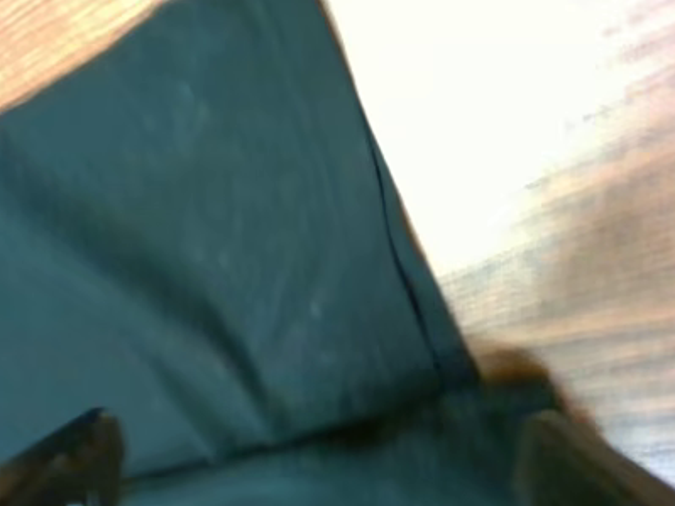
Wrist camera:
Question: Looking at this frame, how far are the fingertips from the black fabric at (x=146, y=259)? Answer in mm. Reply in plain English.
Answer: Around 134 mm, I'd say.

